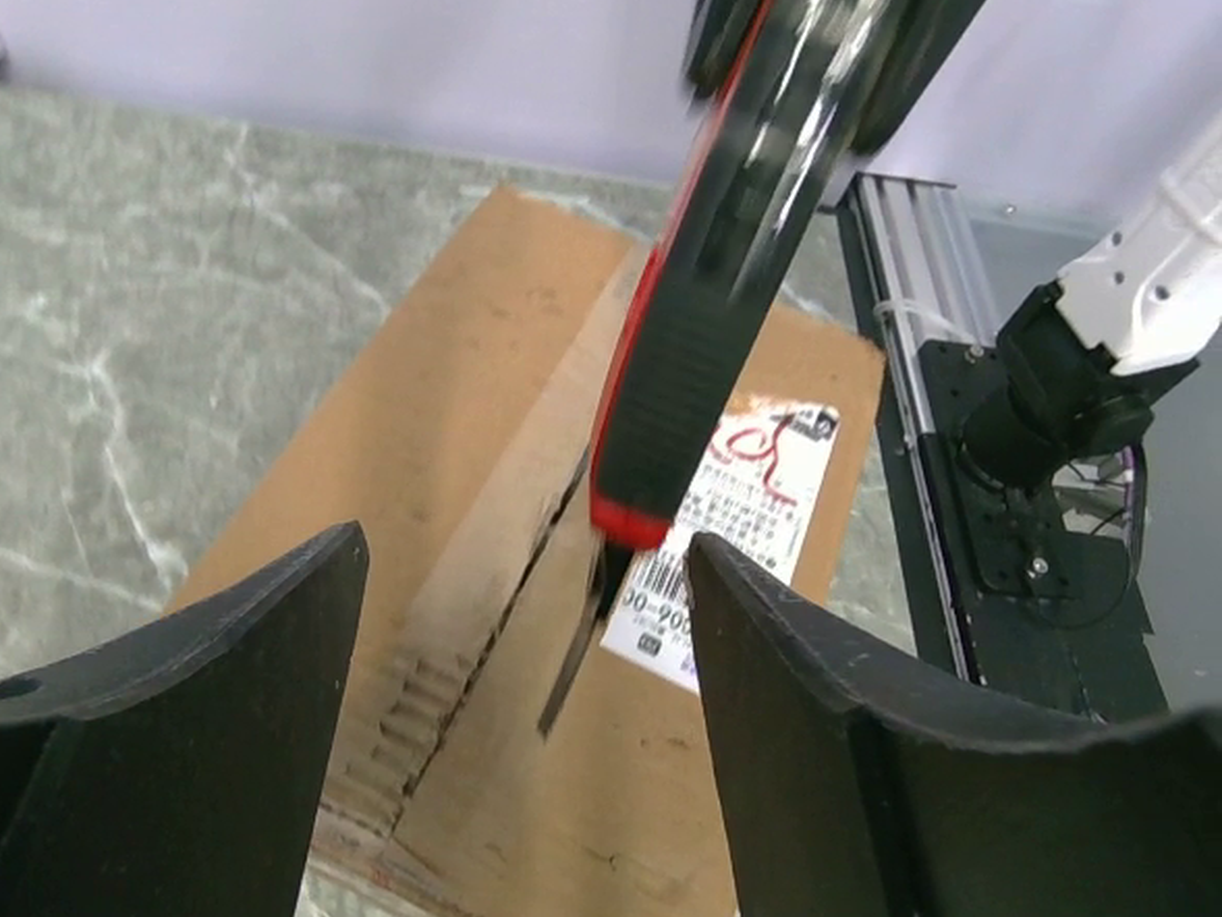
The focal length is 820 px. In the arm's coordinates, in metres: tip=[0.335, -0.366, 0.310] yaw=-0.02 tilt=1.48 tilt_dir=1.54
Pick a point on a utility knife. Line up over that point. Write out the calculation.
Utility knife: at (693, 345)
Going straight down, the gripper lands at: (497, 713)
Offset right in the image ≈ 0.020 m
Offset up in the image ≈ 0.006 m
Image right, in the arm's axes = (cos(yaw), sin(yaw)) = (cos(-0.02), sin(-0.02)) = (1.000, -0.020)
Image up, in the arm's axes = (-sin(yaw), cos(yaw)) = (0.020, 1.000)
Move = offset right · image right + offset up · image up = 0.020 · (1.000, -0.020) + 0.006 · (0.020, 1.000) = (0.020, 0.006) m
New position = tip + move = (0.335, -0.366) + (0.020, 0.006) = (0.355, -0.360) m
Length of the move = √(0.020² + 0.006²) = 0.021 m
Lined up to begin with (within 0.02 m)? 0.021 ≥ 0.02, so no
